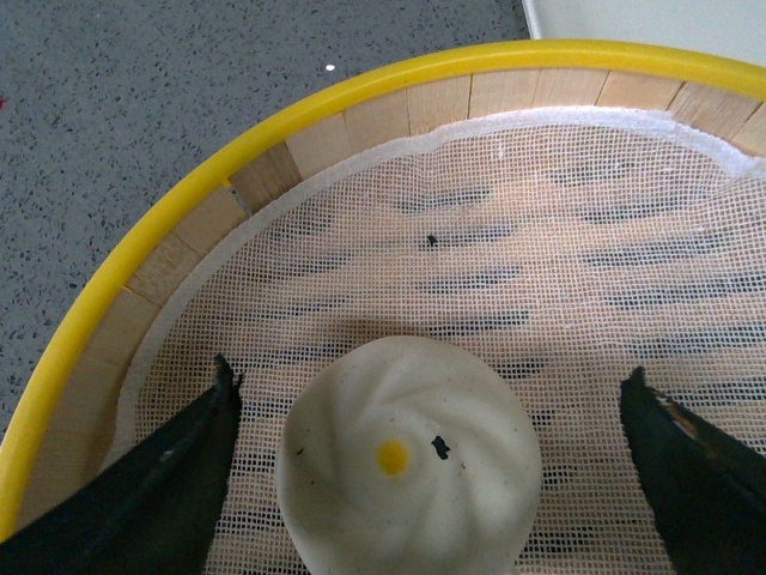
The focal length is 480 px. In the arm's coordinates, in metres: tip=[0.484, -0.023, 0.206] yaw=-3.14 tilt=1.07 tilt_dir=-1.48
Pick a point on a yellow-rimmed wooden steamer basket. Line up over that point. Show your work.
Yellow-rimmed wooden steamer basket: pixel (60, 434)
Where the gripper would land: (424, 395)
Offset right in the picture ≈ -0.080 m
Offset up in the picture ≈ -0.008 m
Picture right, in the arm's axes = (cos(yaw), sin(yaw)) = (cos(-3.14), sin(-3.14)) = (-1.000, -0.002)
Picture up, in the arm's axes = (-sin(yaw), cos(yaw)) = (0.002, -1.000)
Move = offset right * picture right + offset up * picture up = -0.080 * (-1.000, -0.002) + (-0.008) * (0.002, -1.000) = (0.080, 0.008) m
Target = tip + move = (0.484, -0.023) + (0.080, 0.008) = (0.564, -0.015) m
Distance to move = sqrt(0.080^2 + 0.008^2) = 0.080 m
Lined up already (within 0.02 m)? 0.080 >= 0.02, so no
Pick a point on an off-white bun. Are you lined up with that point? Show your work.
Off-white bun: pixel (450, 515)
Where the gripper would land: (424, 395)
Offset right in the picture ≈ 0.004 m
Offset up in the picture ≈ -0.024 m
Picture right, in the arm's axes = (cos(yaw), sin(yaw)) = (cos(-3.14), sin(-3.14)) = (-1.000, -0.002)
Picture up, in the arm's axes = (-sin(yaw), cos(yaw)) = (0.002, -1.000)
Move = offset right * picture right + offset up * picture up = 0.004 * (-1.000, -0.002) + (-0.024) * (0.002, -1.000) = (-0.004, 0.024) m
Target = tip + move = (0.484, -0.023) + (-0.004, 0.024) = (0.480, 0.001) m
Distance to move = sqrt((-0.004)^2 + 0.024^2) = 0.024 m
Lined up (within 0.02 m)? 0.024 >= 0.02, so no
